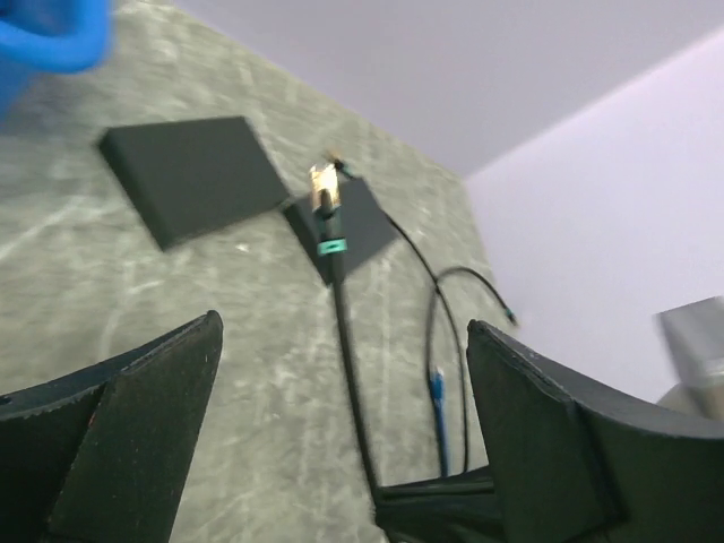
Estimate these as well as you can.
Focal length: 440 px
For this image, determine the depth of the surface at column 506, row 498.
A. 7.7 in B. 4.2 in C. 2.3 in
B. 4.2 in
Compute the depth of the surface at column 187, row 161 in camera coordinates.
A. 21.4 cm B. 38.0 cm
B. 38.0 cm
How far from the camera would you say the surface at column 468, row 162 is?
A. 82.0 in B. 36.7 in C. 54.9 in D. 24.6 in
B. 36.7 in
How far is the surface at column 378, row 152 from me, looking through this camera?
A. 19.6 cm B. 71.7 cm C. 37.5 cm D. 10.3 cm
B. 71.7 cm
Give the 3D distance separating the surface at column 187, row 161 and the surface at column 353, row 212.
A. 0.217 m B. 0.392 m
A. 0.217 m
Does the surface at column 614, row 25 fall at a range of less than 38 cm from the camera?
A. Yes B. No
B. No
